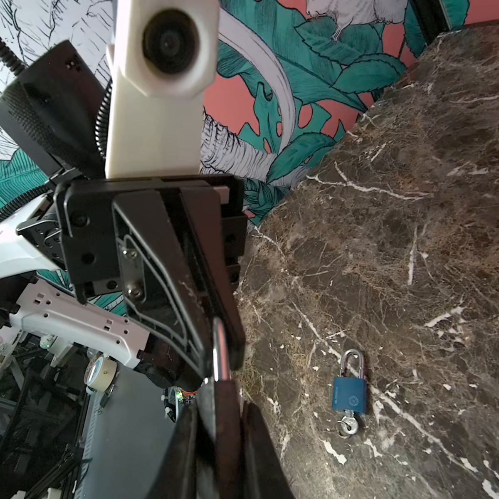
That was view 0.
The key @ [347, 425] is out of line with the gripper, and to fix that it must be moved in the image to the left.
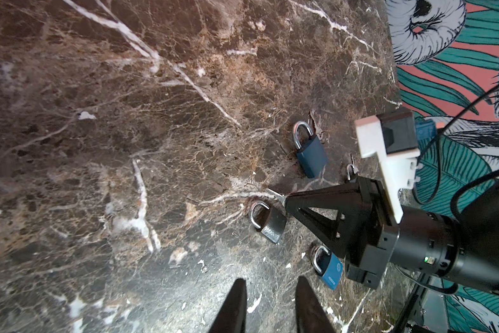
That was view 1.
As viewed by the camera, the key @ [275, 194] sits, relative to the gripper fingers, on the right.
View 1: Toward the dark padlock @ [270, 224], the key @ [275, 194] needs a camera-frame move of 0.2 in left, 1.1 in down and 0.9 in back.
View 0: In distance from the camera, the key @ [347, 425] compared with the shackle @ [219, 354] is farther.
